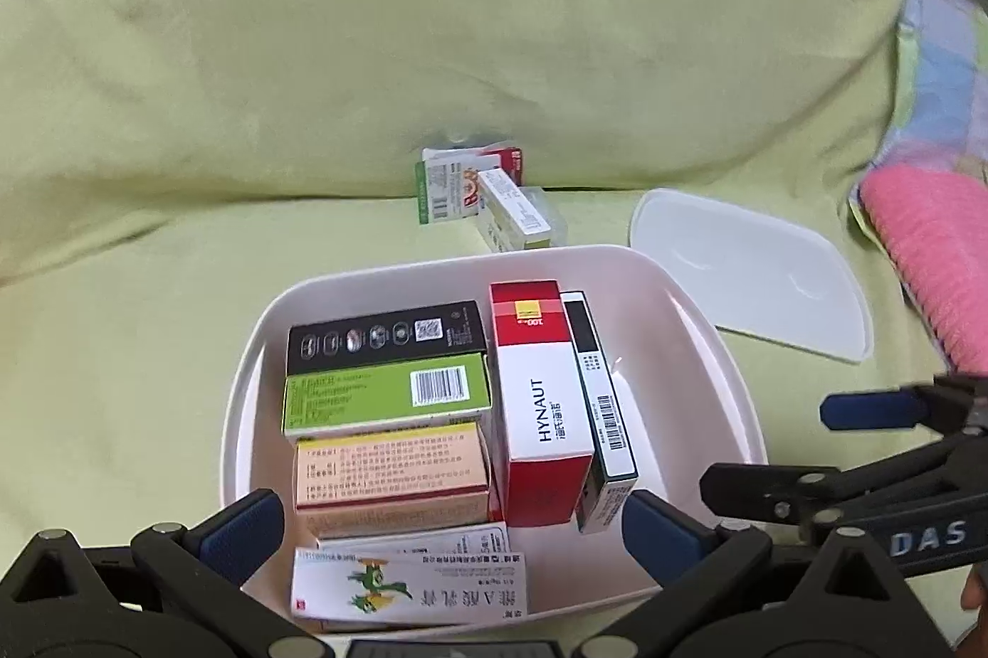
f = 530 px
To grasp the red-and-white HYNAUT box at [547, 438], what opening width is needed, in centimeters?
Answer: 5 centimeters
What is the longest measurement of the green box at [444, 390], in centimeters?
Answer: 12 centimeters
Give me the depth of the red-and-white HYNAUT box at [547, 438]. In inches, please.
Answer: 11 inches
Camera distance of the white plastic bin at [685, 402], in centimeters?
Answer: 33 centimeters
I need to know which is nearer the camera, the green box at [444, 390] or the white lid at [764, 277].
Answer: the green box
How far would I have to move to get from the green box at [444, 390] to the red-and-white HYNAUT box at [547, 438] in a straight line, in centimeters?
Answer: 7 centimeters
